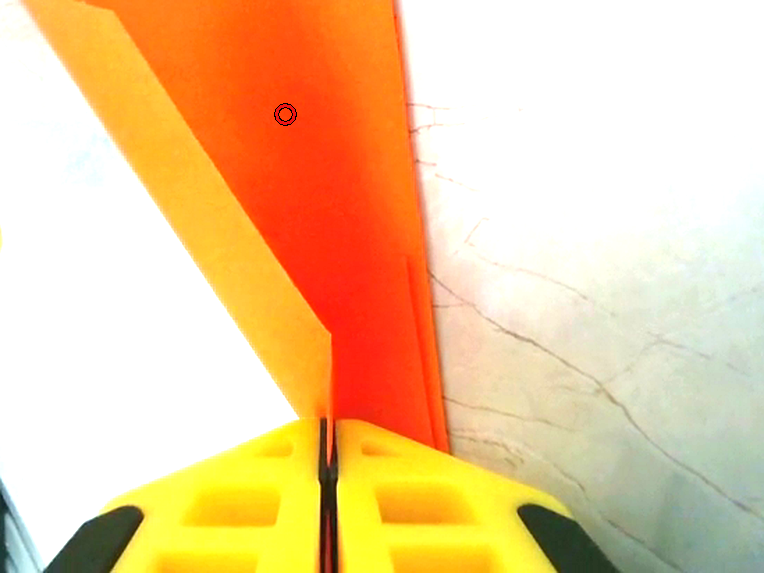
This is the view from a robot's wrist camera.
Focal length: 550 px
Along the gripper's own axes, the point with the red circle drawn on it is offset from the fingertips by 0.7 centimetres to the left, 5.3 centimetres up and 1.6 centimetres forward.
